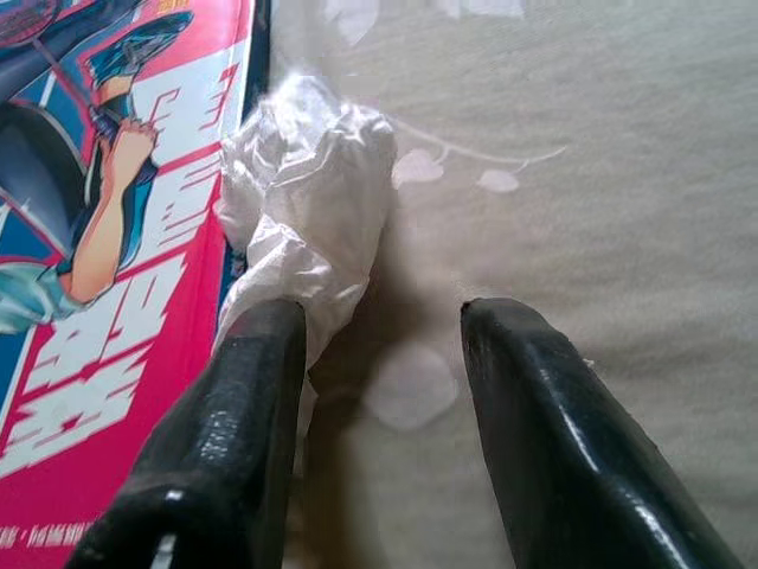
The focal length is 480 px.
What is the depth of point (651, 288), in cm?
11.3
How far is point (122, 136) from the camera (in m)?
0.149
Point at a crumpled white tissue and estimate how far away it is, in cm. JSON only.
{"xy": [309, 191], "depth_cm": 10.9}
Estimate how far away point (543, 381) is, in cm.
6.8
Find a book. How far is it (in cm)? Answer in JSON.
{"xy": [108, 237], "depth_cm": 13.3}
